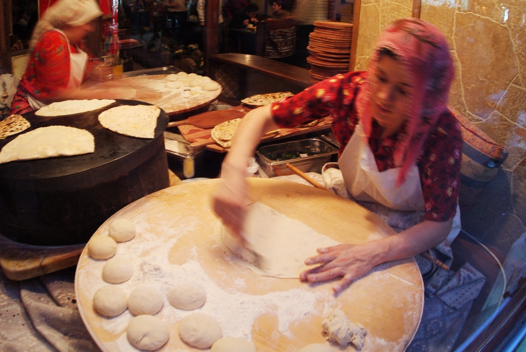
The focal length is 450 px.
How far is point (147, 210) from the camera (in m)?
1.128
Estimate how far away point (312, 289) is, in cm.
94.6
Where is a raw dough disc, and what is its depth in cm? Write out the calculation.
Position in the image: (274, 243)
Opposite edges: (214, 230), (338, 244)
Size in the image = sqrt((338 - 214)^2 + (244 - 230)^2) = 125 px
Physical size ≈ 29.4 cm
Depth = focal length * physical size / size in the image = 450 * 29.4 / 125 = 105.8 cm
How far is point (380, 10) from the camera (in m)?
1.655
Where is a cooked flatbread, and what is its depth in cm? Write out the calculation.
Position in the image: (72, 107)
Opposite edges: (34, 112), (114, 101)
Size in the image = sqrt((114 - 34)^2 + (112 - 101)^2) = 81 px
Physical size ≈ 24.8 cm
Depth = focal length * physical size / size in the image = 450 * 24.8 / 81 = 137.8 cm
